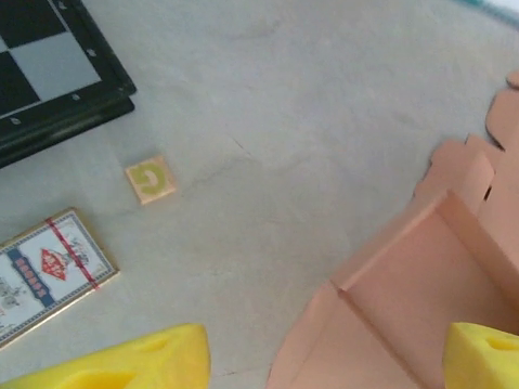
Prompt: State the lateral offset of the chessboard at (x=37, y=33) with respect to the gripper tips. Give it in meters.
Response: left 0.200

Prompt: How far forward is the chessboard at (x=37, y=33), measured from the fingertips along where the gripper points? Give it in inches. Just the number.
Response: 9.6

